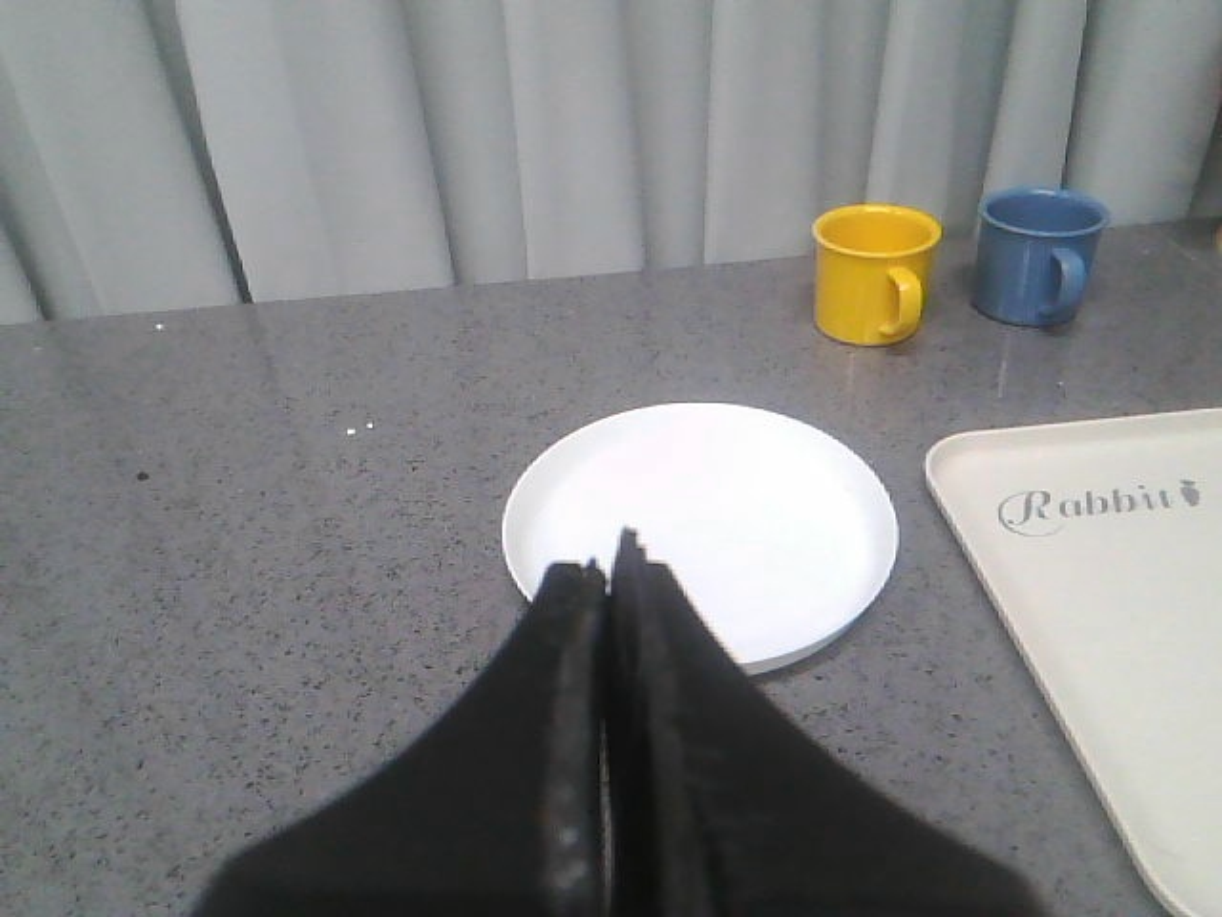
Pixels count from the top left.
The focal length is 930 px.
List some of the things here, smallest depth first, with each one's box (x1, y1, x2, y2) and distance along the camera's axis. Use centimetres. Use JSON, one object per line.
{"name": "beige tray", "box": [926, 409, 1222, 917], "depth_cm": 43.2}
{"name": "white plate", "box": [502, 403, 897, 672], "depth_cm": 46.1}
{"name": "yellow mug", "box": [811, 204, 941, 346], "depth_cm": 55.9}
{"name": "blue mug", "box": [972, 187, 1109, 327], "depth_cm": 56.7}
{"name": "white curtain", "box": [0, 0, 1222, 323], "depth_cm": 63.5}

